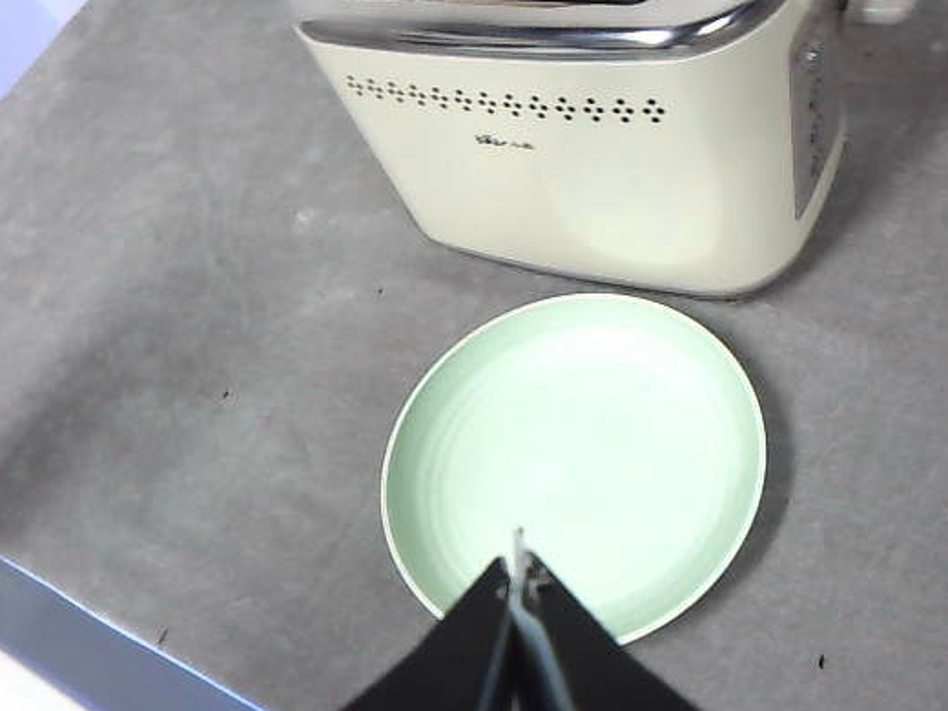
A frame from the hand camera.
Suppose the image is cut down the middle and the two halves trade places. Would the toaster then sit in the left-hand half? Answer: yes
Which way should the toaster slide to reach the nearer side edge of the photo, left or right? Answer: right
